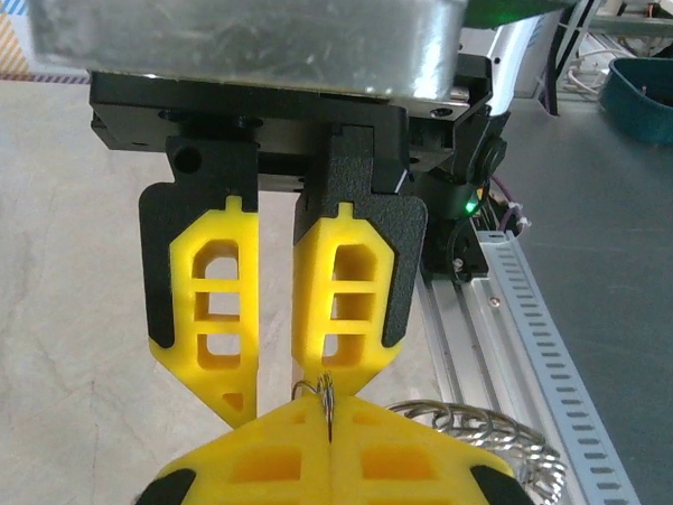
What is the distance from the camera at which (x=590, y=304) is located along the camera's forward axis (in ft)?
1.465

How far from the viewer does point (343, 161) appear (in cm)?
10.1

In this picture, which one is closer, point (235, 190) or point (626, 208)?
point (235, 190)

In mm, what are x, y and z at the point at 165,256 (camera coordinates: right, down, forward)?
(-39, 1, 98)

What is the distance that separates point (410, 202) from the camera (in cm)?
10.6

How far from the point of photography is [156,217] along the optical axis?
0.315ft

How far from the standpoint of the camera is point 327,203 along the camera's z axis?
3.99 inches

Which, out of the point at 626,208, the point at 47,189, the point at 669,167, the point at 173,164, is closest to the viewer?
the point at 173,164

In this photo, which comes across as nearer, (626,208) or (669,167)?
(626,208)

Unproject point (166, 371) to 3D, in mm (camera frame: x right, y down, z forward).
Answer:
(-138, 96, 352)

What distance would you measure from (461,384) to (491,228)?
0.211 m

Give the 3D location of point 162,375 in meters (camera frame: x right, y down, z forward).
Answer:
(-0.140, 0.099, 0.350)

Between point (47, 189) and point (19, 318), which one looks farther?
point (47, 189)

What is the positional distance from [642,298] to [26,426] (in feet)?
1.865

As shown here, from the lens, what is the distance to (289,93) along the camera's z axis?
9.6 cm

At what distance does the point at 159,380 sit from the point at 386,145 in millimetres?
316

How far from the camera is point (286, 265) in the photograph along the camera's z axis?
0.441 meters

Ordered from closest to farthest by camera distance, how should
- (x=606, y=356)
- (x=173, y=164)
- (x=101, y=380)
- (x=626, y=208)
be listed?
(x=173, y=164) → (x=101, y=380) → (x=606, y=356) → (x=626, y=208)

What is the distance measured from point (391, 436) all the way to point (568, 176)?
2.018 feet

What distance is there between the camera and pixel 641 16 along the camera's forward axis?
1.062m

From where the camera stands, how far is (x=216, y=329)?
10.4 centimetres

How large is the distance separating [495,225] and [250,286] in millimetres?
462
